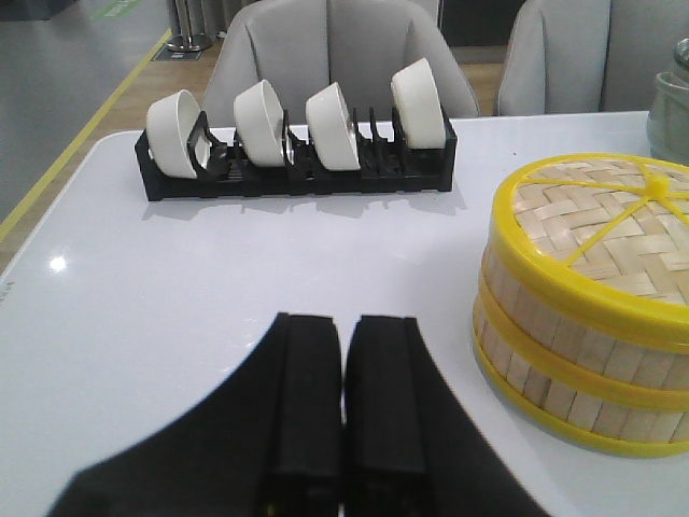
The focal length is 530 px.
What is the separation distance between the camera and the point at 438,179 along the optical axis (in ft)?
2.292

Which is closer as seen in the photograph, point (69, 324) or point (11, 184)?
point (69, 324)

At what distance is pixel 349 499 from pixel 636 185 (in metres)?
0.400

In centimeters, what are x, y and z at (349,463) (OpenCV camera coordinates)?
(0.1, 3.5, 8.0)

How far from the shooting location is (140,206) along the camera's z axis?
2.253 feet

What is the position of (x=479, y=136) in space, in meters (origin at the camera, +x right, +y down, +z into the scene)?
(0.213, -0.156, 0.839)

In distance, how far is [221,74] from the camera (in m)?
0.914

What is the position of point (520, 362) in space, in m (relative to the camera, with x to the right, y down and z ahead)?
(0.136, 0.099, 0.411)

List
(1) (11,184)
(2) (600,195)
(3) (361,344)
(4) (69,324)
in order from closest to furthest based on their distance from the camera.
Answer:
(3) (361,344), (2) (600,195), (4) (69,324), (1) (11,184)

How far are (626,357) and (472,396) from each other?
0.446 ft

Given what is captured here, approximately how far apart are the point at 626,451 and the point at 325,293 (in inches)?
11.55

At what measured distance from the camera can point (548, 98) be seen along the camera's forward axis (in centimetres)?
101.7

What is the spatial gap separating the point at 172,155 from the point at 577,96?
2.565ft

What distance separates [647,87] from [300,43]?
667 mm

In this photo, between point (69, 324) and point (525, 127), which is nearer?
point (69, 324)

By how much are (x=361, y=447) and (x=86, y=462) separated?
400 mm

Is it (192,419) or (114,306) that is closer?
(192,419)

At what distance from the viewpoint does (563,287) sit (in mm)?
349

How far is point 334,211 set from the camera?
0.673 meters

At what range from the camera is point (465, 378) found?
18.02 inches

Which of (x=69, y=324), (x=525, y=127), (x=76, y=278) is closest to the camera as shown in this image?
(x=69, y=324)

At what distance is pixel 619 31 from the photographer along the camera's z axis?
1011 millimetres

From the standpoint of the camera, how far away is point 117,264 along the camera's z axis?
59.2 cm
